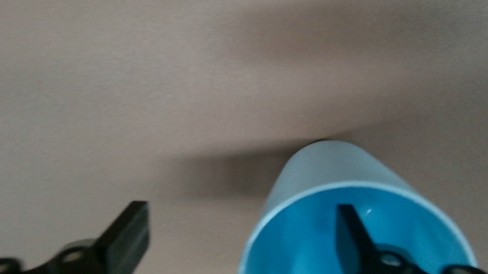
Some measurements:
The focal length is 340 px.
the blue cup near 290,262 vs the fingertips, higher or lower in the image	lower
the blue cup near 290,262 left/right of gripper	right
